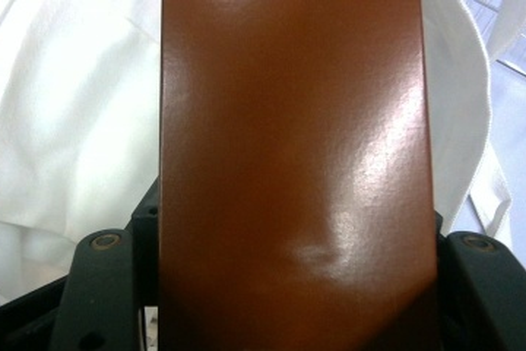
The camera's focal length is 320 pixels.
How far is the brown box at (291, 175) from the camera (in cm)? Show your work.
Actual size ≈ 5.9 cm
Opposite edges: (161, 175), (430, 175)
Size in pixels = 430 - 161 = 269 px
Distance from the camera = focal length × actual size / size in pixels = 320 × 5.9 / 269 = 7.0 cm
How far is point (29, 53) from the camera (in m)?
0.182
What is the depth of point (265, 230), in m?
0.069
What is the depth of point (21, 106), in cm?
18.0
